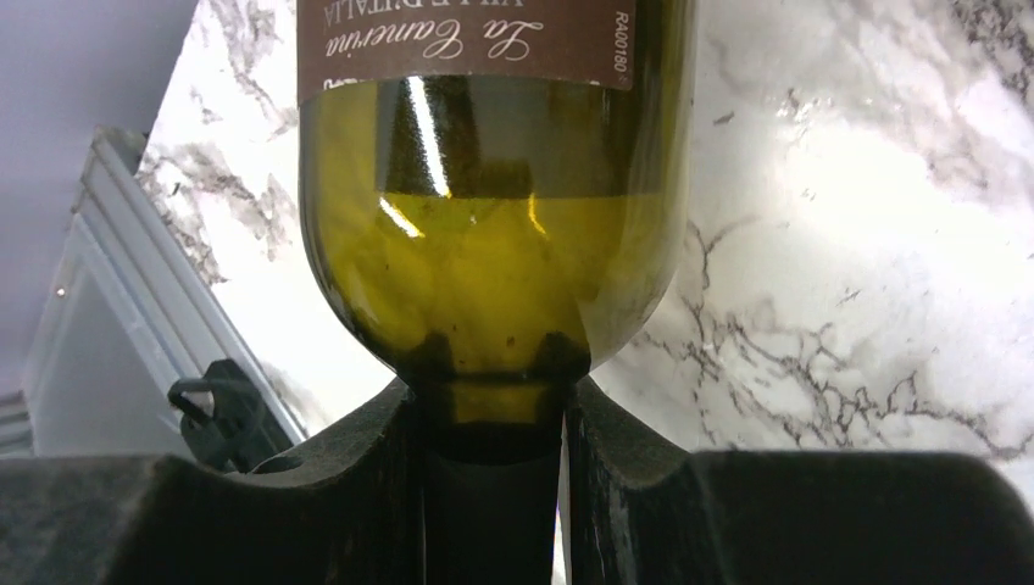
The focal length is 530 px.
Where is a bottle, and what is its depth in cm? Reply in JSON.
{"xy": [493, 161], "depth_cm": 8.3}
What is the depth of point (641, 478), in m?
0.061
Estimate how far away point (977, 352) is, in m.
0.139
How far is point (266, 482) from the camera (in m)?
0.060
